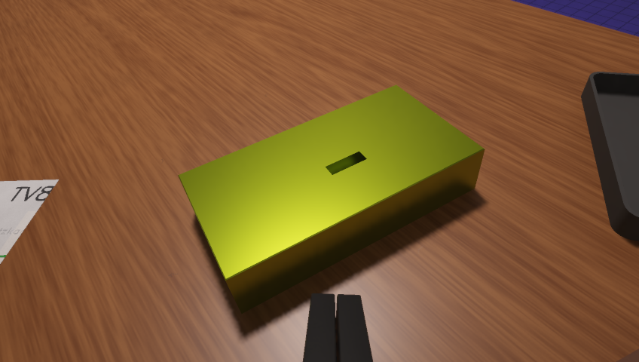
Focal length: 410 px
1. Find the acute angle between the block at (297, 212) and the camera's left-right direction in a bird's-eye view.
29°
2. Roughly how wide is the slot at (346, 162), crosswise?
0.008 metres
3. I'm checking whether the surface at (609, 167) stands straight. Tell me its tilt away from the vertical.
2°
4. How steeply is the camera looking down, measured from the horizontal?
45°
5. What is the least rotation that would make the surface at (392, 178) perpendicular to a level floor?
90°
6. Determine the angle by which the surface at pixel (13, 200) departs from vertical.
90°
